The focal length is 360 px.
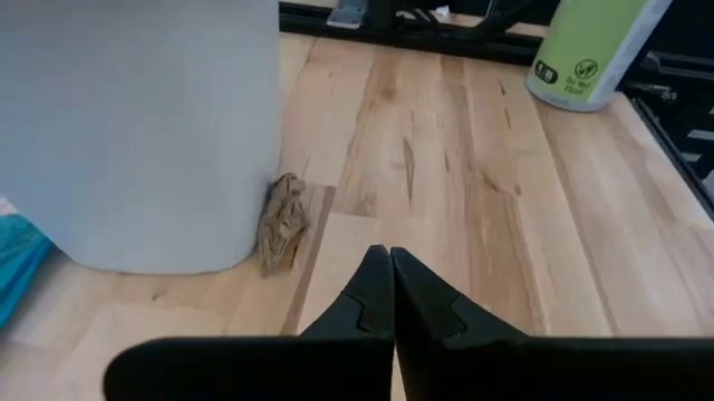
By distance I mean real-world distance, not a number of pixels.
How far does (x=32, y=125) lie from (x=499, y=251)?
0.31 m

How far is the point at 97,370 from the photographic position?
0.21m

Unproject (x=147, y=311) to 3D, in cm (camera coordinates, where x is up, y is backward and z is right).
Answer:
(-7.2, -24.1, -14.3)

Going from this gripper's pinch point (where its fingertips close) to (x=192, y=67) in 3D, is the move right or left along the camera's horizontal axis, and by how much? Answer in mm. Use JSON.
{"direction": "left", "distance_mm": 87}

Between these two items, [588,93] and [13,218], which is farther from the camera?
[588,93]

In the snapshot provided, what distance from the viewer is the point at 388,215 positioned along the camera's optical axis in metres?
0.32

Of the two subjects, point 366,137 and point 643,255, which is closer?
point 643,255

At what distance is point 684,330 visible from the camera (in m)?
0.26

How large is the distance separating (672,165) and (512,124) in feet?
0.58

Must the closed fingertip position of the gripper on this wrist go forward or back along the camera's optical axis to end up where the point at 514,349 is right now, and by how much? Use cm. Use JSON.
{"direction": "back", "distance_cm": 7.1}

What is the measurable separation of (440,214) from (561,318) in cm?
12.3

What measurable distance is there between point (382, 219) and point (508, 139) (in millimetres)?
197

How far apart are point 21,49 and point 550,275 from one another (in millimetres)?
346

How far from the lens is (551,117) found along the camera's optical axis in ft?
1.47

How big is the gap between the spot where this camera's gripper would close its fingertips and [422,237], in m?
0.20

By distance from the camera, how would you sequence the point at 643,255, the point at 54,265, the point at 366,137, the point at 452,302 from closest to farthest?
the point at 452,302
the point at 54,265
the point at 643,255
the point at 366,137

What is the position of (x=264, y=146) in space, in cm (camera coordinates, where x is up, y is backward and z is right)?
(4.5, -28.0, -7.4)

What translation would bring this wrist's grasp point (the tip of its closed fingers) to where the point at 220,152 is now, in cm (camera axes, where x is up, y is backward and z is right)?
(4.8, -9.3, -8.9)

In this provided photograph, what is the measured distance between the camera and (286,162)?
0.36m

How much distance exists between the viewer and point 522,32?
1.908 ft

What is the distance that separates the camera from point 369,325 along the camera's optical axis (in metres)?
0.06

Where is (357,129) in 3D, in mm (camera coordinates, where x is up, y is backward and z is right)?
(83, -402, -3)

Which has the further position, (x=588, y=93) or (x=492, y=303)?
(x=588, y=93)

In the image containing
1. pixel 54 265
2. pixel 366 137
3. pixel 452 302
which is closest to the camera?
pixel 452 302

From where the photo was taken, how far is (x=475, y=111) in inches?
17.51

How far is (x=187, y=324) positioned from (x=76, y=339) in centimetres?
6.6

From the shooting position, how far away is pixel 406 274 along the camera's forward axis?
3.33 inches
